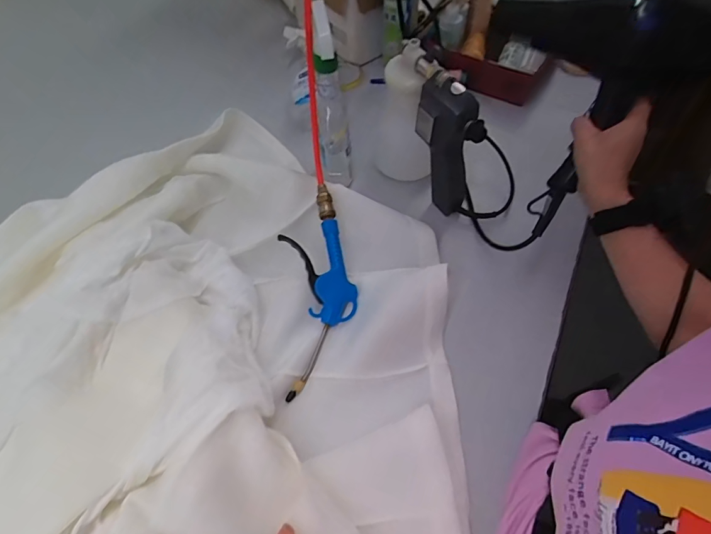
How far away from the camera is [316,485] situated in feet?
1.37

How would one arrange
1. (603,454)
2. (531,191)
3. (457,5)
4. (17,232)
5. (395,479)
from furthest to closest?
(531,191)
(457,5)
(17,232)
(395,479)
(603,454)

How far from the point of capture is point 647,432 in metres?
0.25

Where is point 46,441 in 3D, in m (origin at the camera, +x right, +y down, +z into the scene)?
(-0.317, 0.179, 0.412)

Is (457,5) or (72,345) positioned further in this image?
(457,5)

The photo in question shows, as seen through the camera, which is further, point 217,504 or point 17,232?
point 17,232

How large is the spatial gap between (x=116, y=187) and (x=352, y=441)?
489mm

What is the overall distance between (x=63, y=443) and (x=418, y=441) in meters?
0.37

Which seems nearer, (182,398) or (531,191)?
(182,398)

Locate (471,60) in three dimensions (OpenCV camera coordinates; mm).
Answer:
(215, -384, 745)

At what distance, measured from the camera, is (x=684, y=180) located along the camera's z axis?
1270mm

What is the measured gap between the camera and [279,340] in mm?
511

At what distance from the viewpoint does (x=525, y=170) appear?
0.79m

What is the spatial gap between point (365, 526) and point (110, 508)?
25.4cm

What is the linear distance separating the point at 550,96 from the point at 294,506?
725 mm

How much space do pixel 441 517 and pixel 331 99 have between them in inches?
20.29

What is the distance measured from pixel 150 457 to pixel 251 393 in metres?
0.12

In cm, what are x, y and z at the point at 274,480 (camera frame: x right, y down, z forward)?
(-8.4, 22.1, 41.5)

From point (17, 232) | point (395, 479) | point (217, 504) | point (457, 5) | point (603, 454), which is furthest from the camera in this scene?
point (457, 5)

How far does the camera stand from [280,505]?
0.40m

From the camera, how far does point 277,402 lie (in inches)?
18.90

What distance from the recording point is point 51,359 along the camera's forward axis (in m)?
0.44

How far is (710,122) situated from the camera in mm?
1289
